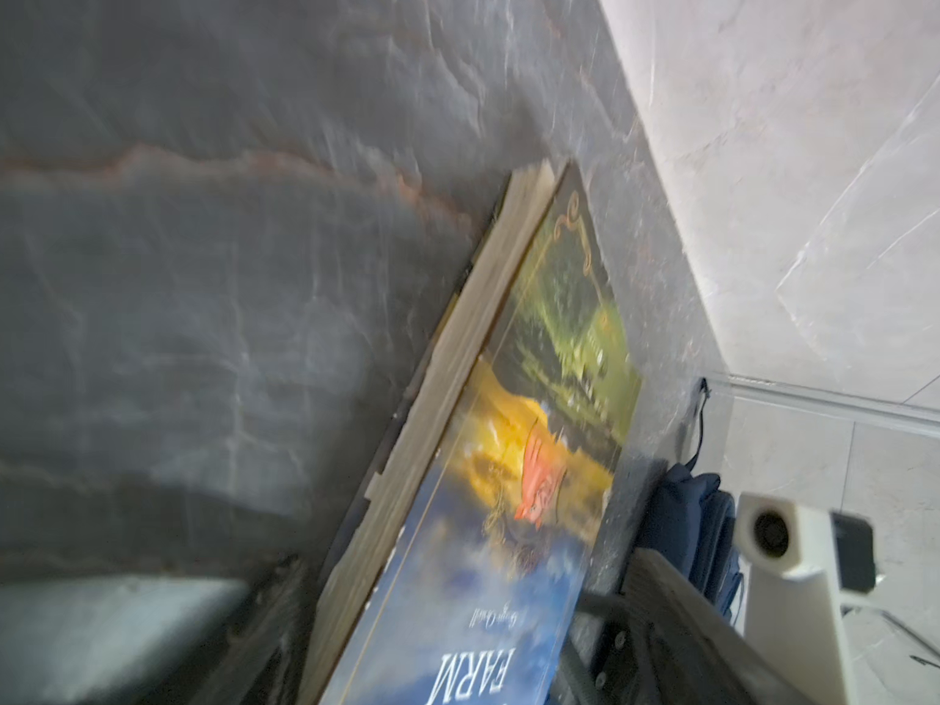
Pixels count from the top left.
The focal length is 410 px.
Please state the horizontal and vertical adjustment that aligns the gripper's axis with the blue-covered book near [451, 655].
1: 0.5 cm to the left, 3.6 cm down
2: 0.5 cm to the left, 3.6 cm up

1

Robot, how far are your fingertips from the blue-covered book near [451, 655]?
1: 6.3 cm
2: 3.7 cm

2

